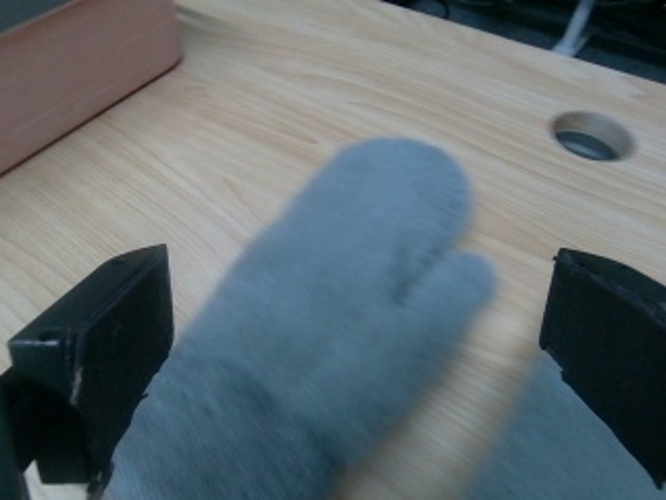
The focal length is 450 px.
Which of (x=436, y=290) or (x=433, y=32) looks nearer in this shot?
(x=436, y=290)

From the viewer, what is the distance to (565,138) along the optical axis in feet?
0.962

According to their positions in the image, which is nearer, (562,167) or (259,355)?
(259,355)

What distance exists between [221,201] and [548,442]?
194mm

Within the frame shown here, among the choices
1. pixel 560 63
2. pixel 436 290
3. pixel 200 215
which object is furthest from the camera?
pixel 560 63

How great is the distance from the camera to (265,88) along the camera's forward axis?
0.320 m

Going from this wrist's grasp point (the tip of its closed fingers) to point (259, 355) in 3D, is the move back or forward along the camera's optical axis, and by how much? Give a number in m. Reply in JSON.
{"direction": "forward", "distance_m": 0.085}

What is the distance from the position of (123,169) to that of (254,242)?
10.1 cm

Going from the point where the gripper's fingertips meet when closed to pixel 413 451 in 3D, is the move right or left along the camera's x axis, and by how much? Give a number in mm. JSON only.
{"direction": "right", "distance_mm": 27}

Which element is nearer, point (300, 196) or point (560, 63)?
point (300, 196)

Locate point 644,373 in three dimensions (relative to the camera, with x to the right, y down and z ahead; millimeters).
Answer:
(48, 19, 71)

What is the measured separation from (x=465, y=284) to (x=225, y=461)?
13.4 centimetres

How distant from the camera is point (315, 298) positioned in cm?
21.6

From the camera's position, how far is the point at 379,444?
0.580 feet

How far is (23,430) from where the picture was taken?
5.9 cm

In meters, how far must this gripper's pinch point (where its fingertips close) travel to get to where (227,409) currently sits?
0.101

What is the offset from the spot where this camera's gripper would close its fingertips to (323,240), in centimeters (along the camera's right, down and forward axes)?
(-0.9, -1.1, 12.5)

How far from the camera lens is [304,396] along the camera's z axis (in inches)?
7.36

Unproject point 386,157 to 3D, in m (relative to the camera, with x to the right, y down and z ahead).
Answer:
(0.032, -0.056, 0.277)

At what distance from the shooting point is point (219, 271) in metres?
0.225

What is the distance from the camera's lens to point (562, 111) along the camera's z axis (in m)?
0.311

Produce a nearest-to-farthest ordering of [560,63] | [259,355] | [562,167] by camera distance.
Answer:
1. [259,355]
2. [562,167]
3. [560,63]

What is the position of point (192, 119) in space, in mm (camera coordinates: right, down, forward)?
(-94, -87, 297)

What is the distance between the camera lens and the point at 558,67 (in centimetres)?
34.5

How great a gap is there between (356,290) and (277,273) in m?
0.040

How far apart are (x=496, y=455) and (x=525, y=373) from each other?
0.038 metres
